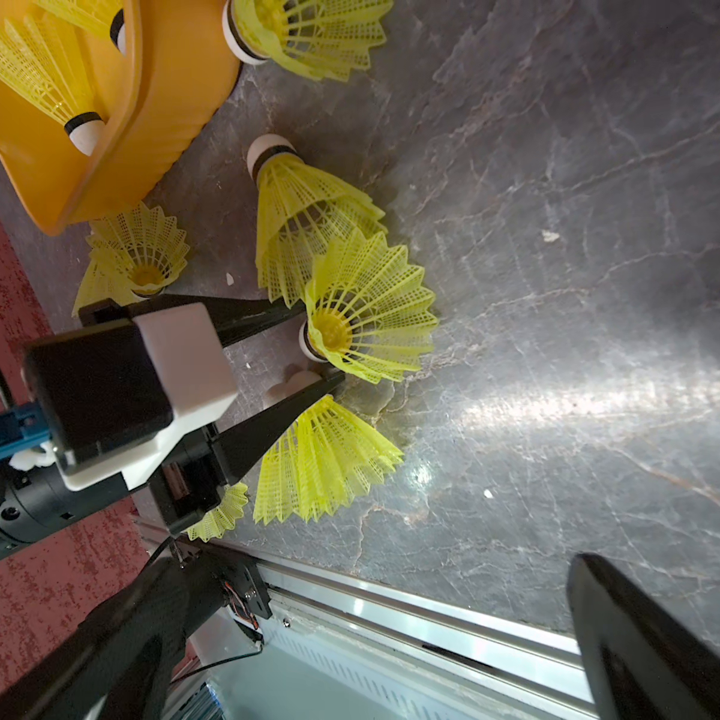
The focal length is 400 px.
### How far do the fingertips need to slide left or right to match up with the yellow-green shuttlecock at (312, 208)? In cm, please.
3.0 left

### What is the vertical displacement of the yellow-green shuttlecock at (312, 208) from the gripper axis in the gripper's own frame? In cm, please.
6.0 up

